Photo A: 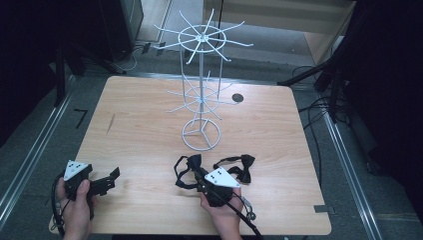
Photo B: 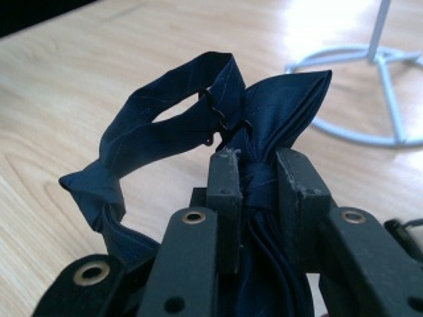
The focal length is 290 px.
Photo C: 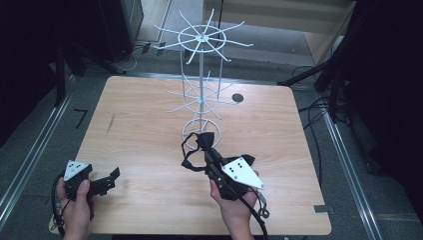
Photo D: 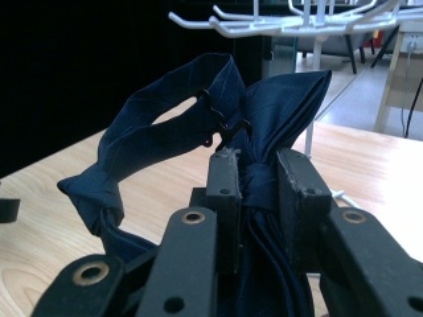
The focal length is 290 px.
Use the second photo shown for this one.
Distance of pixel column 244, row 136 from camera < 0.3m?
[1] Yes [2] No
1
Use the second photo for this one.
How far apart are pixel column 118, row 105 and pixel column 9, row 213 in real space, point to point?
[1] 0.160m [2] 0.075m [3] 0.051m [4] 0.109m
4
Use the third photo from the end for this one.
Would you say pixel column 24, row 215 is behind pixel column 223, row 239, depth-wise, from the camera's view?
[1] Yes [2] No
1
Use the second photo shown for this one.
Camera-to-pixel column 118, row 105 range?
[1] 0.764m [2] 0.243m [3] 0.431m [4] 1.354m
2
